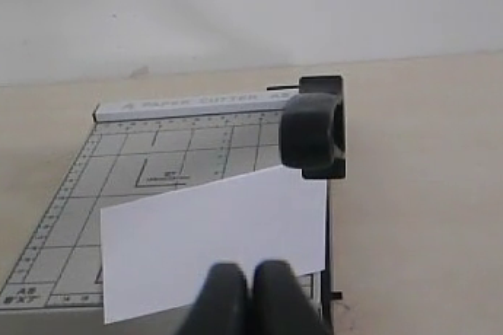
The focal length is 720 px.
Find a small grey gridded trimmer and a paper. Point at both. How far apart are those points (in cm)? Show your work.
Small grey gridded trimmer: pixel (146, 147), depth ≈ 51.9 cm
Paper: pixel (162, 242), depth ≈ 41.4 cm
Offset in the image plane ≈ 5.7 cm
Depth offset = 51.9 − 41.4 = 10.5 cm
Total distance = √(offset in the image plane² + depth offset²) = √(5.7² + 10.5²) = 11.9 cm
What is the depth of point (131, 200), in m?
0.461
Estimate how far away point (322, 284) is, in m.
0.374
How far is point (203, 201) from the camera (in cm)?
44.6
